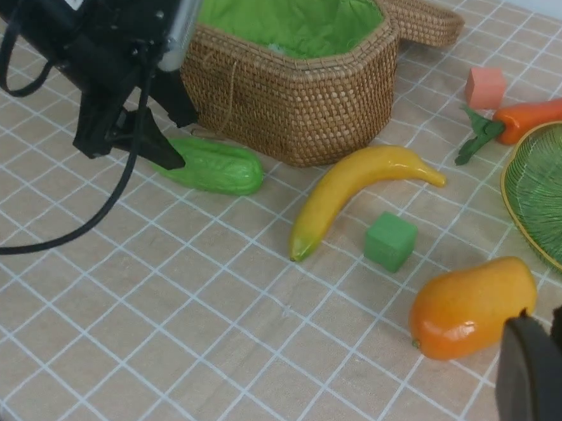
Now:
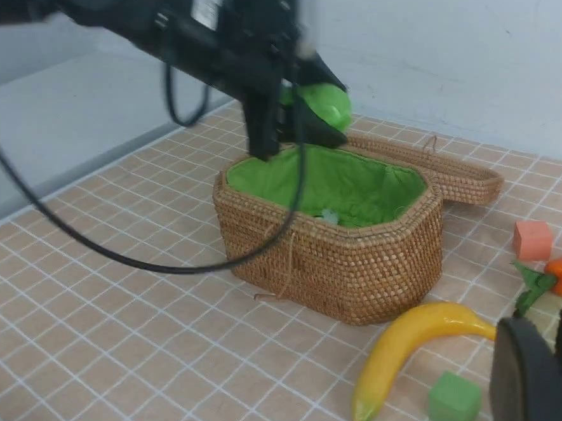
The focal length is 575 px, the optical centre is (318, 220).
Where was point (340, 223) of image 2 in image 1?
[287, 55]
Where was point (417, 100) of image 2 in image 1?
out of view
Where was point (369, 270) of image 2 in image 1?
[316, 107]
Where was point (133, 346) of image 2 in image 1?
[58, 178]
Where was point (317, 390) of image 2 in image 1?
[255, 228]
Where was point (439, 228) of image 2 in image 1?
[392, 67]
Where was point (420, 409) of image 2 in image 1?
[357, 248]
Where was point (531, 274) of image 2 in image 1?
[479, 121]
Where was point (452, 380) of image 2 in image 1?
[391, 220]
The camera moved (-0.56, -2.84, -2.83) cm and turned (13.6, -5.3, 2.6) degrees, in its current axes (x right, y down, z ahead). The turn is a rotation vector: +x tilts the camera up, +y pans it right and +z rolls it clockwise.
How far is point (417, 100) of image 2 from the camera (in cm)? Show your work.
In image 1: out of view, so can't triangulate
Estimated depth ≈ 102.3 cm
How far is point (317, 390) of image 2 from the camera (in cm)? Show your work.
In image 1: (255, 228)
Lens distortion: small
Without the rotation = (255, 228) rotated by (-13.6, 5.3, -2.6) degrees = (311, 369)
Shift in y = 369 - 390 = -21 px
Pixels from centre = 369 - 220 = 149 px
Depth = (focal length * move down - pixels from centre * move ahead) / shift = (575 * (-2.84) - 149 * (-2.83)) / (-21) = (-1633 - (-421.67)) / (-21) = -1211.33 / (-21) = 57.7 cm
